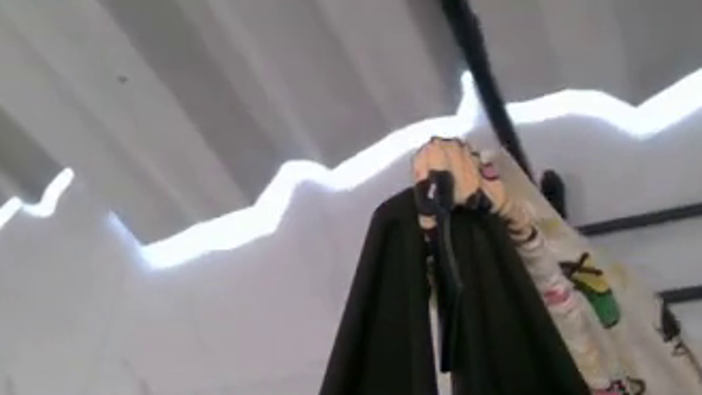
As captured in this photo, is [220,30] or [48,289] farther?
[48,289]

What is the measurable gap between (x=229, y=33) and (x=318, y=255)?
418mm

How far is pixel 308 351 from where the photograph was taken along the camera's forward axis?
1.15 metres

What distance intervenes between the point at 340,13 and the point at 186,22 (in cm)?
26.0

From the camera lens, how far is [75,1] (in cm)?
115.0

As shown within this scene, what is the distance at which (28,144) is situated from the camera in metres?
1.54

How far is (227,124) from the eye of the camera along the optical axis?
4.422 feet

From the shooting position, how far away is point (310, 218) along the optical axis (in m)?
1.31

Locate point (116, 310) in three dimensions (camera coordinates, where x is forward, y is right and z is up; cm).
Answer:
(138.5, -47.0, -22.8)

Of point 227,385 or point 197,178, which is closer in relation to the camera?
point 227,385

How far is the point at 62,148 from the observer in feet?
4.62

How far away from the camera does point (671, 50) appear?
3.662 feet

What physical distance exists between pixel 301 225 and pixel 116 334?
42.5cm

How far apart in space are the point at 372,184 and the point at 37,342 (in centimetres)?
77.1

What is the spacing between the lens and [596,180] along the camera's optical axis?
3.721ft

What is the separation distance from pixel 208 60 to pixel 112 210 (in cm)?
43.3

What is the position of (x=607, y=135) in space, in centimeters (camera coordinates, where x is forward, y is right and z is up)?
(116.7, 43.2, 10.4)

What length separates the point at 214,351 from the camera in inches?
48.31

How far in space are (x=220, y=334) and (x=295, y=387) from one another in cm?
20.0

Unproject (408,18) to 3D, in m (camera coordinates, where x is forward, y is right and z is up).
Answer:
(1.169, 0.095, 0.298)
